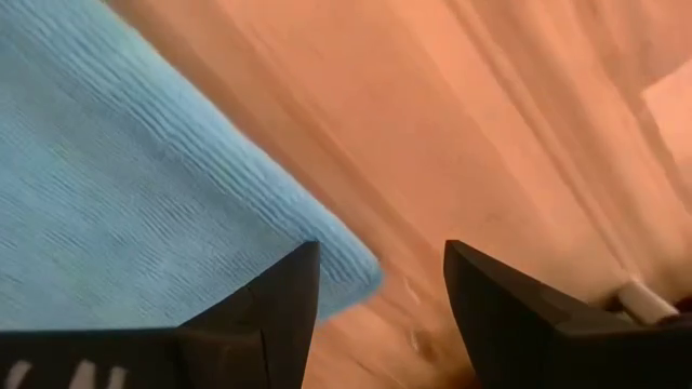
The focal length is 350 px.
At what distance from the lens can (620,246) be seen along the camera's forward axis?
13.0 cm

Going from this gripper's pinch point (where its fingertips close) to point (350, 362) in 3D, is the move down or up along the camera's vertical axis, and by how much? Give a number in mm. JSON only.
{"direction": "down", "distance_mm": 54}

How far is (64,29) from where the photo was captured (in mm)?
99

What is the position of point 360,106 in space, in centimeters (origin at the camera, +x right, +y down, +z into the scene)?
(0.3, -2.8, 10.9)

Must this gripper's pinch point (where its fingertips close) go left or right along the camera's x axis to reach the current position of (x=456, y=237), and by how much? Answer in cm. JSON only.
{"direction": "right", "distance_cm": 2.8}

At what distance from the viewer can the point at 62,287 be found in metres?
0.133

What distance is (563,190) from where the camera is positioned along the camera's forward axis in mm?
121

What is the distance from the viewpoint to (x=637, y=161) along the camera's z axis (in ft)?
0.384

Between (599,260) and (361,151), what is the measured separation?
101 mm

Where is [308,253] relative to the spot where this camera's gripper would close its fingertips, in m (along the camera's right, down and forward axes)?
(-0.022, -0.003, -0.014)

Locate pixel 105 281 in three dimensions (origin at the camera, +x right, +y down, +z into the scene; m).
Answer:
(-0.093, 0.033, 0.132)

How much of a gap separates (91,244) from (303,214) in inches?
3.11

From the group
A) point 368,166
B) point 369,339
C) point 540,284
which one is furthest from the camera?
point 369,339

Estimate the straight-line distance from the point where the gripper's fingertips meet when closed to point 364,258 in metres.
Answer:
0.021

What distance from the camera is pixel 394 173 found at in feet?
0.386

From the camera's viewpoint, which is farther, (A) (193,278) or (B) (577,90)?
(A) (193,278)

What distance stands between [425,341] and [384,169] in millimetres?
79

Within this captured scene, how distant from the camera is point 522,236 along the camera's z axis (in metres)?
0.128

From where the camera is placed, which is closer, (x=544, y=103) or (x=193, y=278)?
(x=544, y=103)

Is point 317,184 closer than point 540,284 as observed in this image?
No

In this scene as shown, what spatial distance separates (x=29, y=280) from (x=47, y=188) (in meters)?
0.042

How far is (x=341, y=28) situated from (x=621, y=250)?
0.129 meters

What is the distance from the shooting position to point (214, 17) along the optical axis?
99 mm

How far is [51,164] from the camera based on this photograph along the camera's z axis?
0.376ft

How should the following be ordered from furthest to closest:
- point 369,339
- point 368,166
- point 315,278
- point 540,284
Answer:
point 369,339
point 368,166
point 315,278
point 540,284

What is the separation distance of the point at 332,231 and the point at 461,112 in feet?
0.191

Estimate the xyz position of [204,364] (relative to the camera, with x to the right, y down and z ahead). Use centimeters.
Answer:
(-1.7, 1.9, 4.0)
